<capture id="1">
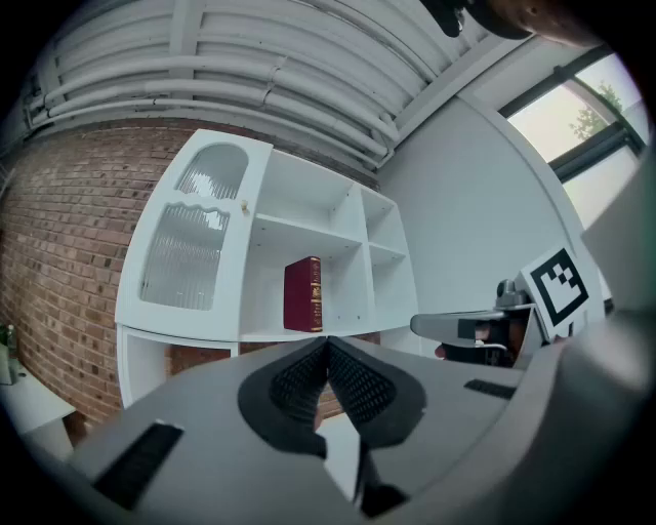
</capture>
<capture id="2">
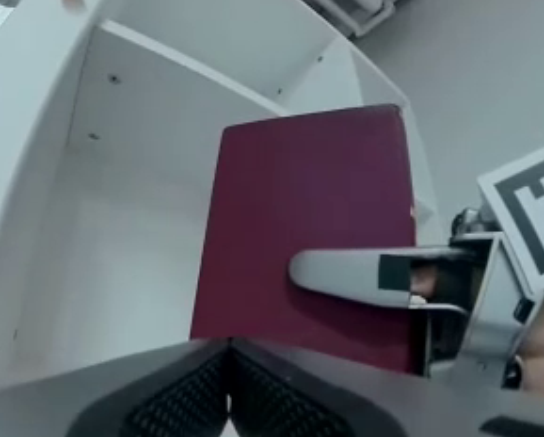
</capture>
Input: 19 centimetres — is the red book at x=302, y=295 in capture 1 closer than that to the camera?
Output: no
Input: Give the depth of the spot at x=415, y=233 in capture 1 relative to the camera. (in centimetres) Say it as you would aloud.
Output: one hundred centimetres
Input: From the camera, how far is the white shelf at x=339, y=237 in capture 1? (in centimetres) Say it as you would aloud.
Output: fifty-three centimetres
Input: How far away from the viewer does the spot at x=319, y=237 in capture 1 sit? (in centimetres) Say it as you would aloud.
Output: fifty-two centimetres
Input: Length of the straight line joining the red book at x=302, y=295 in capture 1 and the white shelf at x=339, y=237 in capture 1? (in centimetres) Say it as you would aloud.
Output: twenty-three centimetres
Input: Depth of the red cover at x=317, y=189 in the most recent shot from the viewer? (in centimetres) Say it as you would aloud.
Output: twenty-one centimetres
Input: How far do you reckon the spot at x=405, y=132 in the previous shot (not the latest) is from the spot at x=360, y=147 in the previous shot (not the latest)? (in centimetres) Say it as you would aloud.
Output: forty-one centimetres
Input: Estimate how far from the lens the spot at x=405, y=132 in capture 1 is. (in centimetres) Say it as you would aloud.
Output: ninety-nine centimetres
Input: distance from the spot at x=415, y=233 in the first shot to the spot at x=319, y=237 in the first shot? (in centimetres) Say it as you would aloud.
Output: eighty-two centimetres
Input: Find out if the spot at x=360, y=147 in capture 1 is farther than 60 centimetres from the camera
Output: yes
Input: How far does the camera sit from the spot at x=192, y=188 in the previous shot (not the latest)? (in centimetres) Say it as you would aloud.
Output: thirty-one centimetres
